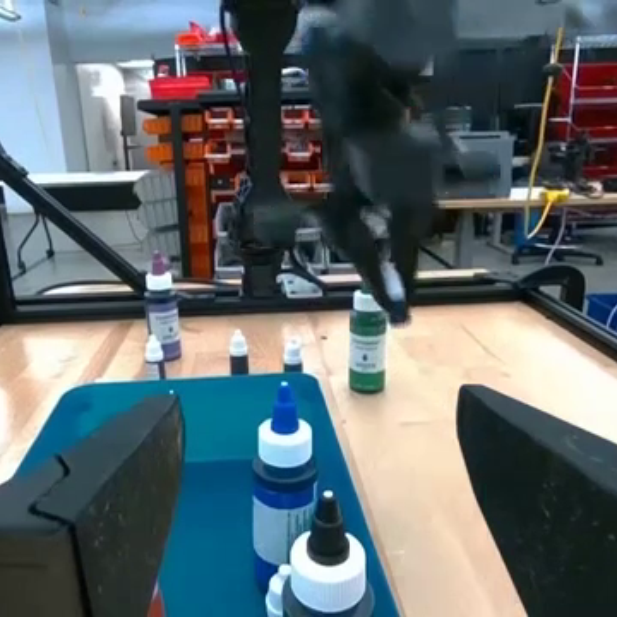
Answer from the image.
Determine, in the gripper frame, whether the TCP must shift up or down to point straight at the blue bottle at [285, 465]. down
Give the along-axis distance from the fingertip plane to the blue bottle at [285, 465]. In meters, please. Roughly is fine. 0.13 m
